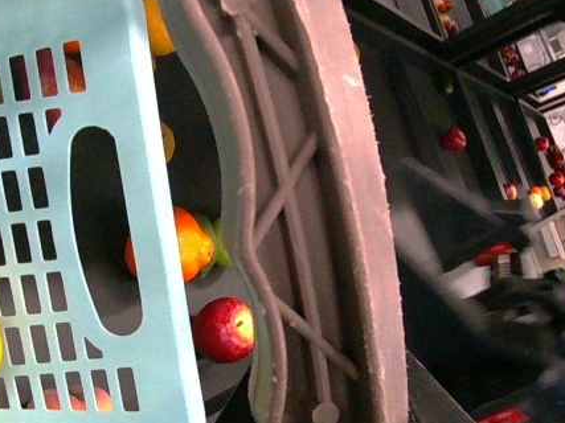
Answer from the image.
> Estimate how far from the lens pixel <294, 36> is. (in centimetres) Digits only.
6.3
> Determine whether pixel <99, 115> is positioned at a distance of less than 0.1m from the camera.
No
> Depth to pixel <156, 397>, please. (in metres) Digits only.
0.242
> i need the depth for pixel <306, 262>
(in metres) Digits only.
0.062
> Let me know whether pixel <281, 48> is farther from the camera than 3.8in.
No
